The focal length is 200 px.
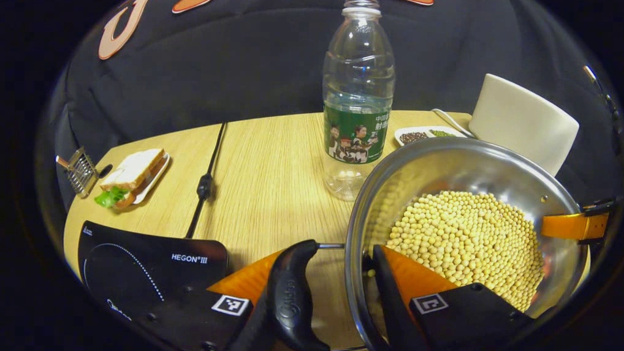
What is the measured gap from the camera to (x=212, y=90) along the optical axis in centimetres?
36.2

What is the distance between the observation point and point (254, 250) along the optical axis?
6.15 inches

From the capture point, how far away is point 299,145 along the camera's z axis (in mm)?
289

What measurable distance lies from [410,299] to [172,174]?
0.325 meters

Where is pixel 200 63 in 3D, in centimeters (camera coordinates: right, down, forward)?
(-24.8, -26.5, 30.3)

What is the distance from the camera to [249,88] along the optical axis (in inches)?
14.92

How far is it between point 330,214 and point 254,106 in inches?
13.99

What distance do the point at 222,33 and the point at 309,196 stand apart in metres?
0.395

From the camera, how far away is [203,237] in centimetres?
16.7

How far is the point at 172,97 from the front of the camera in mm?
345

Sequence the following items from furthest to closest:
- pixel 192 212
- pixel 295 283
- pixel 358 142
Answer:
pixel 192 212 → pixel 358 142 → pixel 295 283

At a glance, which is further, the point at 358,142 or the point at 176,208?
the point at 176,208

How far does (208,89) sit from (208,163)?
9.04 inches

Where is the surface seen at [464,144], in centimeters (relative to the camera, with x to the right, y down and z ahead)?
(14.4, -3.2, 14.3)

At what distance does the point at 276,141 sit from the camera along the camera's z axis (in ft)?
0.977

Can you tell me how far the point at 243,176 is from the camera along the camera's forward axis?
0.779ft

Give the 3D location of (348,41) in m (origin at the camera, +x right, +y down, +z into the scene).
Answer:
(0.020, -0.091, 0.090)

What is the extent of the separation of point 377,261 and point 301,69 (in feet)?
1.376

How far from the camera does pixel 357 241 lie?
0.101m

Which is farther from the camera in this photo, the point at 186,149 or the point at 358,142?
the point at 186,149

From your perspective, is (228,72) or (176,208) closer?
(176,208)

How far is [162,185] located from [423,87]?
1.942 feet

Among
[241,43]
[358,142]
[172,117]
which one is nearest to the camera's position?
[358,142]
